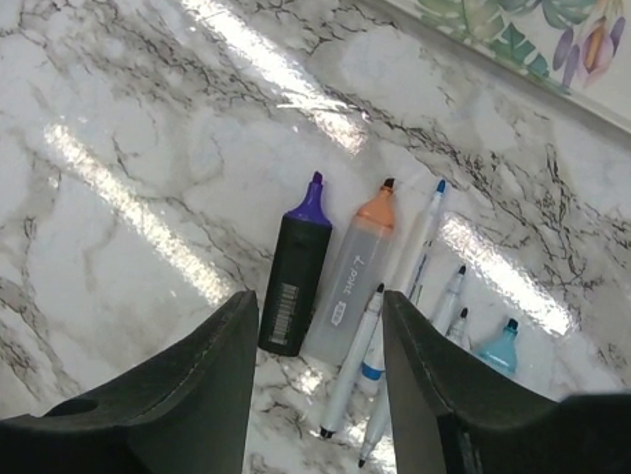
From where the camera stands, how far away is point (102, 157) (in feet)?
1.052

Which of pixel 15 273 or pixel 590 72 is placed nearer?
pixel 590 72

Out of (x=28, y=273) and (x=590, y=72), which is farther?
(x=28, y=273)

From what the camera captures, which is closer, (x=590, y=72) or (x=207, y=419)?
(x=207, y=419)

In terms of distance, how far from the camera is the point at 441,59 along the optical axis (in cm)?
29.1

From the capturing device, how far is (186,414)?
0.083m

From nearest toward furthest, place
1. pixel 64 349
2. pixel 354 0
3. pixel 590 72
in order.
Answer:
pixel 590 72
pixel 354 0
pixel 64 349

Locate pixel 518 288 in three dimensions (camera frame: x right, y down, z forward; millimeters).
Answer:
(108, 28, 283)

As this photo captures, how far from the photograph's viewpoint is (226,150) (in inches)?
12.17

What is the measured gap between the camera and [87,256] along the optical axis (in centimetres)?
32.1

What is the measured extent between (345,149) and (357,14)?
76 mm

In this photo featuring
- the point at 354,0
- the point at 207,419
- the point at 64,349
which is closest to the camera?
the point at 207,419

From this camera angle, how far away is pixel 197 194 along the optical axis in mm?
311

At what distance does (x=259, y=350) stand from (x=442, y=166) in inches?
5.65

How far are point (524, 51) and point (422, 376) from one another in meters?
0.246

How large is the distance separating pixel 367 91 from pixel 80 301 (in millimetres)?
205

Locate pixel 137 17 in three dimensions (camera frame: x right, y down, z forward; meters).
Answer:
(-0.104, -0.129, 0.319)

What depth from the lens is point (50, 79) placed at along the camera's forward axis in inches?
12.85

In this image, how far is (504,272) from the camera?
0.285m

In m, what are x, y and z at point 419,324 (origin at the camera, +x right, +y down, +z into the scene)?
(0.022, 0.019, 0.115)

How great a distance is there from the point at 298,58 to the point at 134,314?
0.173m

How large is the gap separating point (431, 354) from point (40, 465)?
2.59 inches

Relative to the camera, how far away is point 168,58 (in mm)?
315
